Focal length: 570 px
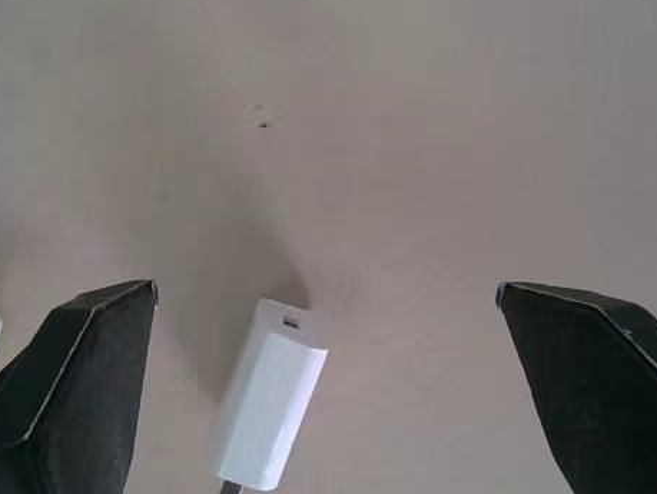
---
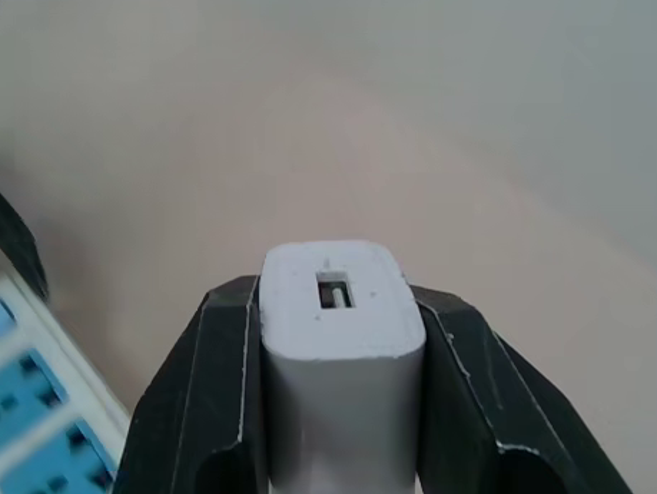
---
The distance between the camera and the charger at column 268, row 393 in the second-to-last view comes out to 16.4 cm.
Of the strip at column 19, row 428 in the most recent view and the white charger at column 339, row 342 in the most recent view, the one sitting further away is the strip.
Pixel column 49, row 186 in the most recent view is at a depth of 32.2 cm.
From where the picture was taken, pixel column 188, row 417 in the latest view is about 6.1 cm away.
